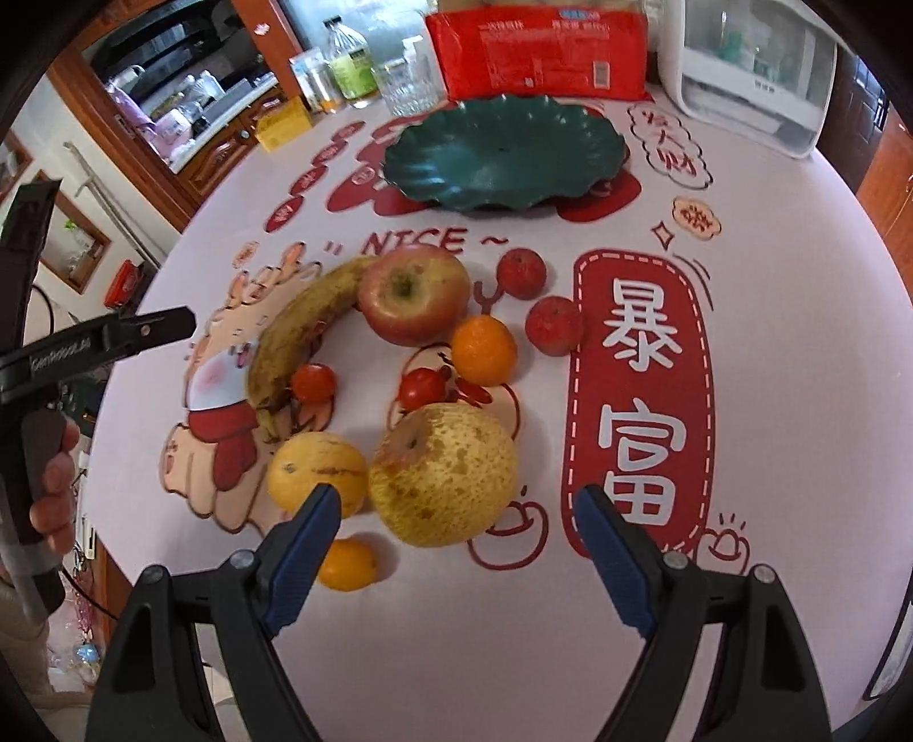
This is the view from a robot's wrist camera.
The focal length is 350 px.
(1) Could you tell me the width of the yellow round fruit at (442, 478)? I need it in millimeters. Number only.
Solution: 65
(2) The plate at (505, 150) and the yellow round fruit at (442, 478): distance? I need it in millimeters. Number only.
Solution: 309
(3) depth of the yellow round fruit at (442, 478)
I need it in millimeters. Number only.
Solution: 131
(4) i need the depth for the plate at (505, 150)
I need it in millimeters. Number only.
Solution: 277
